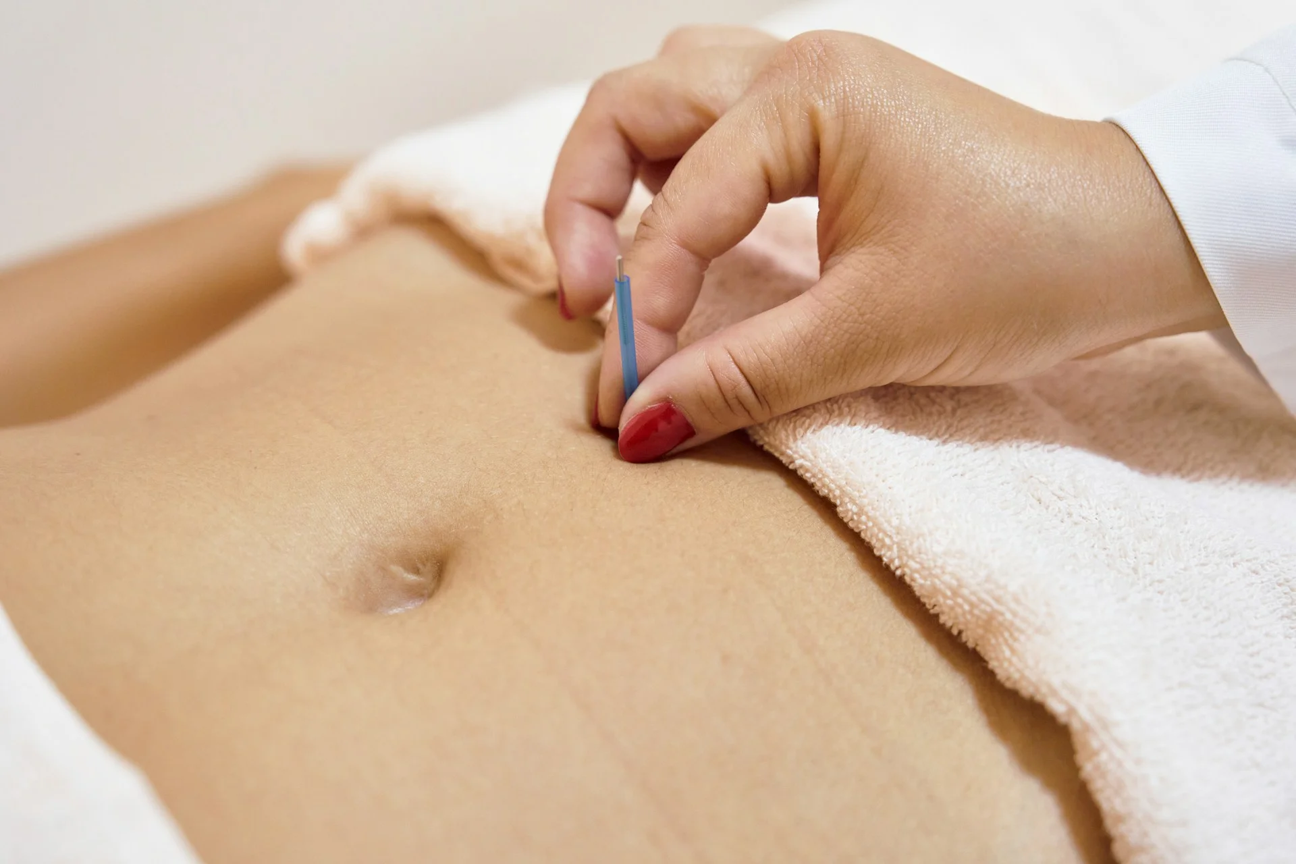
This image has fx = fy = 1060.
camera range to the acupuncture needle - 228 millimetres.
